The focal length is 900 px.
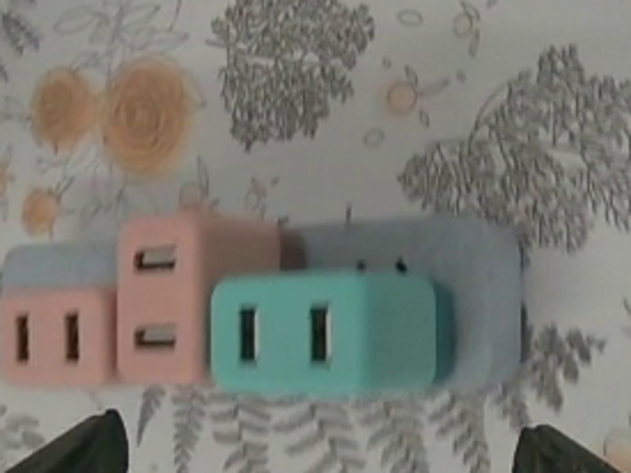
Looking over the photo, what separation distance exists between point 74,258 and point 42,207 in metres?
0.061

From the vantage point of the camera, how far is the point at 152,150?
0.312m

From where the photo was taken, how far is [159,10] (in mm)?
316

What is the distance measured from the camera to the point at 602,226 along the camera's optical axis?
0.752 feet

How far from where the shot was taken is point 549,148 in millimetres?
239

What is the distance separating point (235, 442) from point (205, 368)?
88 mm

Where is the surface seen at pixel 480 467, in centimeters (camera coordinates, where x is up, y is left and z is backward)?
(-6.3, -4.5, -24.0)

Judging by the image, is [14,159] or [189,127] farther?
[14,159]

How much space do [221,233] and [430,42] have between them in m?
0.091

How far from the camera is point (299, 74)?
0.283 m

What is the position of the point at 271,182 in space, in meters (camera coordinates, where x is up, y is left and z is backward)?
(0.016, 0.013, -0.284)

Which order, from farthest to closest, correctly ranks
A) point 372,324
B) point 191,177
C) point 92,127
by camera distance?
point 92,127, point 191,177, point 372,324

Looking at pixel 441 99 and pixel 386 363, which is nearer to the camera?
pixel 386 363

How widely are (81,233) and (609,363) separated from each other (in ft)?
0.626

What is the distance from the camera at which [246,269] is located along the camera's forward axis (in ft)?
0.705

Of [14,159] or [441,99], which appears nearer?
[441,99]

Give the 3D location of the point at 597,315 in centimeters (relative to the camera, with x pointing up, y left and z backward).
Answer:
(-2.0, -7.2, -22.8)

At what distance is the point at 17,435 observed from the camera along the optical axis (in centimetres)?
33.6

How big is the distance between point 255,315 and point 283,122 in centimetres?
10.4

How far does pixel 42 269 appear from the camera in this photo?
0.295 m

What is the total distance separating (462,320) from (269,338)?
5.1 centimetres

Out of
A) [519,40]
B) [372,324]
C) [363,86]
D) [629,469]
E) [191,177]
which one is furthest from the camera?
[191,177]

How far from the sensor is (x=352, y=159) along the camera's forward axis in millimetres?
270
